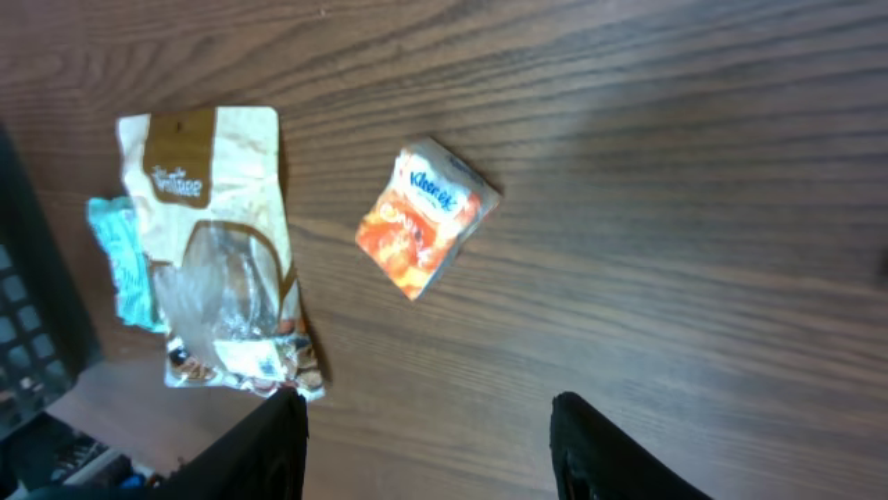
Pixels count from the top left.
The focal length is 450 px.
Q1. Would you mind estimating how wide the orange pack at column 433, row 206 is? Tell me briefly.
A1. Something like 4.9 centimetres.

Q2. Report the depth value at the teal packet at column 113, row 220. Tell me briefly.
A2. It's about 38.7 centimetres away.

